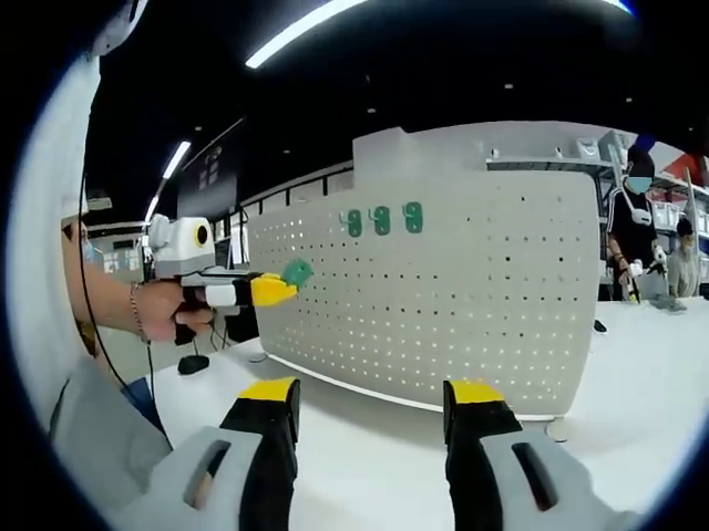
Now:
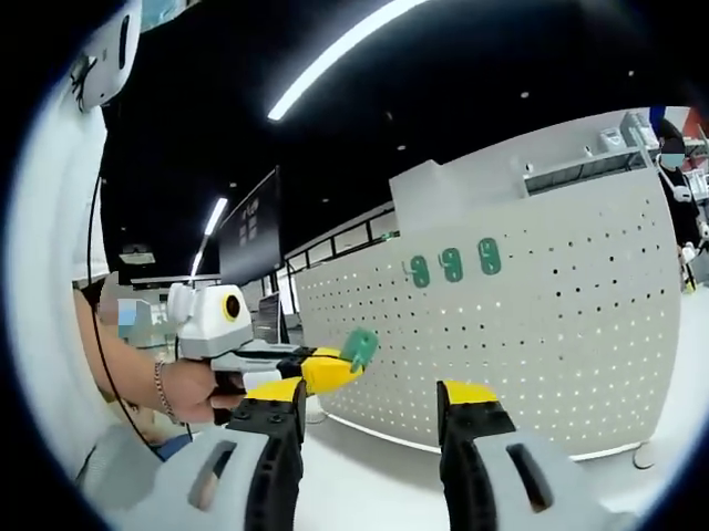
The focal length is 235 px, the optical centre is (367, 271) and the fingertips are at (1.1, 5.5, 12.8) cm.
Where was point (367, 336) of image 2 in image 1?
[303, 266]
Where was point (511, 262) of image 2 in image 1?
[432, 226]
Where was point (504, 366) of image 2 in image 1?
[419, 315]
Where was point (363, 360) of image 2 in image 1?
[298, 282]
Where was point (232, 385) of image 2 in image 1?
[196, 299]
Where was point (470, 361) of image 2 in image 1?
[390, 307]
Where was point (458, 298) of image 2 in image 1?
[384, 250]
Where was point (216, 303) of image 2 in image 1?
[190, 231]
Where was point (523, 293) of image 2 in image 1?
[440, 254]
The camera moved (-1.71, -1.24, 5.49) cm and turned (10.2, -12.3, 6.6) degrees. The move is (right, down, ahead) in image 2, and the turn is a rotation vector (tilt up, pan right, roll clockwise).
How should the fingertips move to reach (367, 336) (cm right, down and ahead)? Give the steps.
Match in image 1: (303, 266)
Lens distortion: too large to triangulate
Estimated depth ≈ 18.9 cm
Right of the camera ≈ 0.0 cm
Down from the camera ≈ 5.4 cm
From the fingertips = (right, down, depth) - fingertips = (0.0, 5.4, 18.9) - (1.1, 5.5, 12.8) = (-1.1, -0.1, 6.1) cm
Between the fingers? no
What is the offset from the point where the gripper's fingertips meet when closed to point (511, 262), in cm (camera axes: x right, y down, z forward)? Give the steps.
Match in image 1: (432, 226)
Lens distortion: too large to triangulate
Estimated depth ≈ 23.8 cm
Right of the camera ≈ 16.9 cm
Down from the camera ≈ -1.1 cm
From the fingertips = (right, down, depth) - fingertips = (16.9, -1.1, 23.8) - (1.1, 5.5, 12.8) = (15.8, -6.6, 11.0) cm
Between the fingers? no
